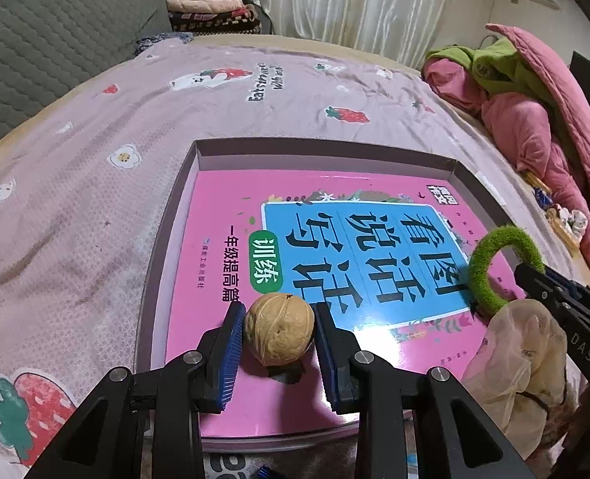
**Question:** What is the true 3D distance from pixel (228, 177) to pixel (366, 356)? Give it in cm.
**Answer:** Just about 18.8cm.

**Question:** Estimate how far from the lens pixel (426, 153) is. Give it in cm.
**Answer:** Around 25.3cm.

**Question:** Which is at a greater distance from the camera, pixel (453, 268) or pixel (209, 163)?
**Answer:** That would be pixel (209, 163).

**Question:** What's the distance to pixel (366, 356) from the camera position? Give it in cm.
**Answer:** Close to 7.7cm.

